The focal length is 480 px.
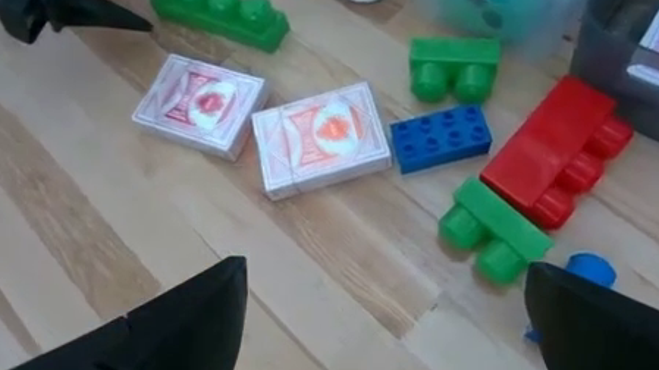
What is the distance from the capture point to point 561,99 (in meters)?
0.311

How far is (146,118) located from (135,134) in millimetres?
27

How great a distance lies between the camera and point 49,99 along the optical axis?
1.418ft

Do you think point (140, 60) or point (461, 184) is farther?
point (140, 60)

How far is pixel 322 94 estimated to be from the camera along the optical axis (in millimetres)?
360

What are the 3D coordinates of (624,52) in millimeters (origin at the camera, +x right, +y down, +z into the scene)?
(173, -78, 275)

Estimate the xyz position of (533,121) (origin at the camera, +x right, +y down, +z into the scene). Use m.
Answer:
(0.133, -0.042, 0.308)

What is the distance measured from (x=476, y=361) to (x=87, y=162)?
334 mm

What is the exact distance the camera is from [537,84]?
0.353m

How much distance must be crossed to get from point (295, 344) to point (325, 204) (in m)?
0.098

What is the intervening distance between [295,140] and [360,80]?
78mm

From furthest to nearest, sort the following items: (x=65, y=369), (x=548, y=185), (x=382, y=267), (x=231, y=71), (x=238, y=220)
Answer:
(x=231, y=71), (x=238, y=220), (x=382, y=267), (x=548, y=185), (x=65, y=369)

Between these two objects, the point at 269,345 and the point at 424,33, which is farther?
the point at 424,33

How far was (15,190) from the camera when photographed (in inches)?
15.67

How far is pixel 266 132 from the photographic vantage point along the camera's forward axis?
0.355 metres

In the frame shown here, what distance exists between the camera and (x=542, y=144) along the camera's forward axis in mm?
301

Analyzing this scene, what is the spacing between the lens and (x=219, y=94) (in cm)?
37.6

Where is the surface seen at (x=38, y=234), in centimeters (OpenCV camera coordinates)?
(-22.7, 3.9, 37.7)

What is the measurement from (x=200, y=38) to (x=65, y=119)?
13.6 centimetres

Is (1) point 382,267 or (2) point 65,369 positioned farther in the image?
(1) point 382,267

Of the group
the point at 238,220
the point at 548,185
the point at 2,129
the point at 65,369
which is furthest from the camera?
the point at 2,129

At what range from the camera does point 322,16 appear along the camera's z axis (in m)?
0.415

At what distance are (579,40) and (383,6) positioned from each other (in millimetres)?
165
